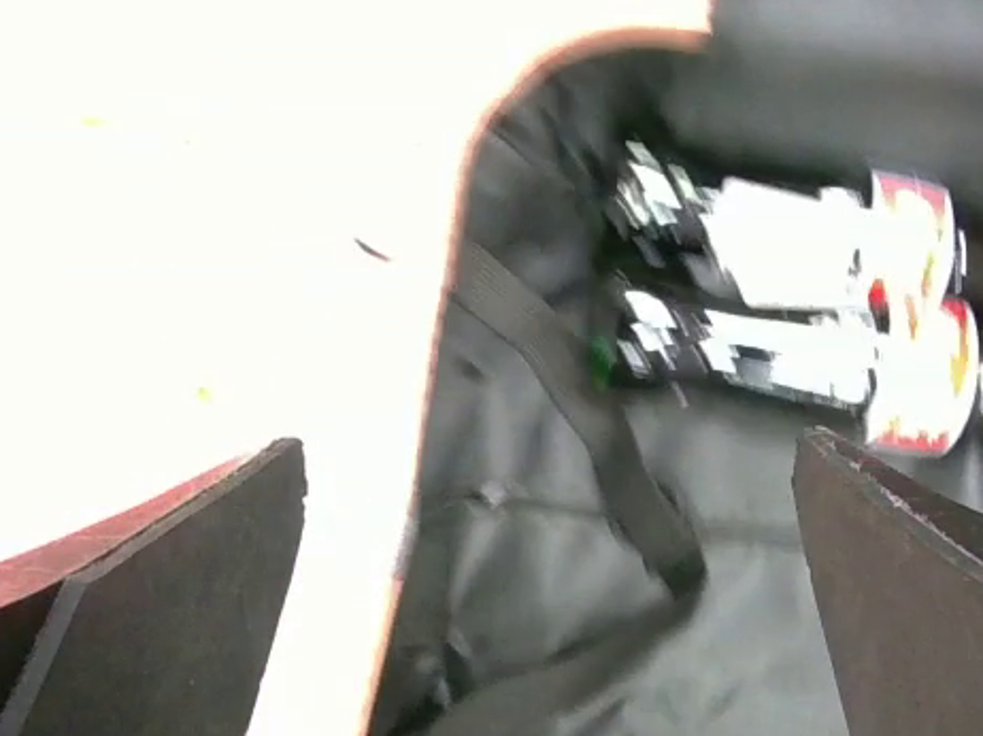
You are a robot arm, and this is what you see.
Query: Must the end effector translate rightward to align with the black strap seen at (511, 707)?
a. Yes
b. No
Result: b. No
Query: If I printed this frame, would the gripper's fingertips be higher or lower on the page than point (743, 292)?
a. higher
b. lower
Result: b. lower
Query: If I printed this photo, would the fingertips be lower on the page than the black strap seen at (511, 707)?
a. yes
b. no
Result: b. no
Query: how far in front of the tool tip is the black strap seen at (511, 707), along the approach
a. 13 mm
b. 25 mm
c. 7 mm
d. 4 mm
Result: b. 25 mm
